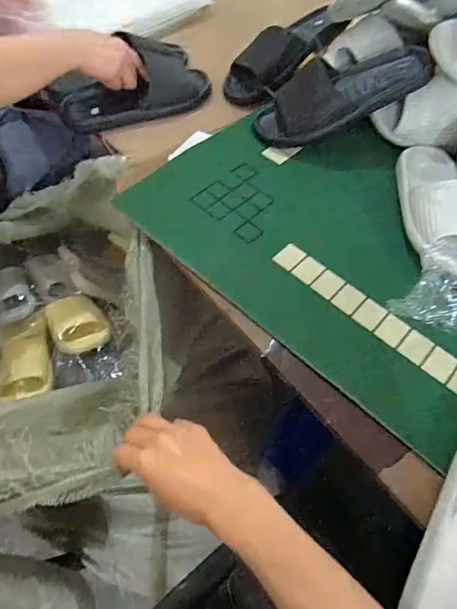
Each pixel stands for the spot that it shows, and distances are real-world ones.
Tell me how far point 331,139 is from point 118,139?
1.213 feet

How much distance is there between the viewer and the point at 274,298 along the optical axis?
0.534 meters

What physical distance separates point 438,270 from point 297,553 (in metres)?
0.318

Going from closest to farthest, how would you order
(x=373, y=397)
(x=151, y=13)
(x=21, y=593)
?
1. (x=373, y=397)
2. (x=21, y=593)
3. (x=151, y=13)

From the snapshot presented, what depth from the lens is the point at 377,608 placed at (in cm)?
28.8

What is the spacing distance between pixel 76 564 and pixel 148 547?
0.464ft

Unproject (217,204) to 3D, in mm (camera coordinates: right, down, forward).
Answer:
(-16, -141, 577)

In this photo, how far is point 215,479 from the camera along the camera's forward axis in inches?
13.57

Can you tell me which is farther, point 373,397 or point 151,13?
point 151,13

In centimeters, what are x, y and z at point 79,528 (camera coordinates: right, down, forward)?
(-29.3, 43.9, 80.0)

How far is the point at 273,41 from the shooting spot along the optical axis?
69.8 cm

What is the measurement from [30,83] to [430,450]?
71.9 cm

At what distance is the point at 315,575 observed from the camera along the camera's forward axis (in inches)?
11.88

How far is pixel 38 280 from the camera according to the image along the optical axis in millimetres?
870

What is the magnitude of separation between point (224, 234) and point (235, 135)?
210 mm

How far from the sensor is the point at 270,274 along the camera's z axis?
532 millimetres

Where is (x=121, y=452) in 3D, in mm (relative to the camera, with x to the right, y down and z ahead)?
(-105, 145, 398)

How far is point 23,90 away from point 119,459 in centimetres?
54.9

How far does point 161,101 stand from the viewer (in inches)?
28.68

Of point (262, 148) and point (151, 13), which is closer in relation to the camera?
point (262, 148)

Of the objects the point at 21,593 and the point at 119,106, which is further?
the point at 119,106

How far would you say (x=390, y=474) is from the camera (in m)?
0.390

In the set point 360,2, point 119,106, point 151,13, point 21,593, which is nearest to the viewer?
point 21,593
